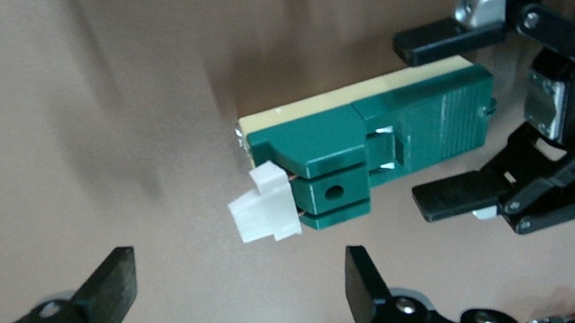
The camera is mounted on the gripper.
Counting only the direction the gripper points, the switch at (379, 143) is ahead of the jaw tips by 2 centimeters.
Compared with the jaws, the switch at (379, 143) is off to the right.
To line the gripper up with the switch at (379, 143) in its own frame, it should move 6 centimeters to the right and 5 centimeters up.
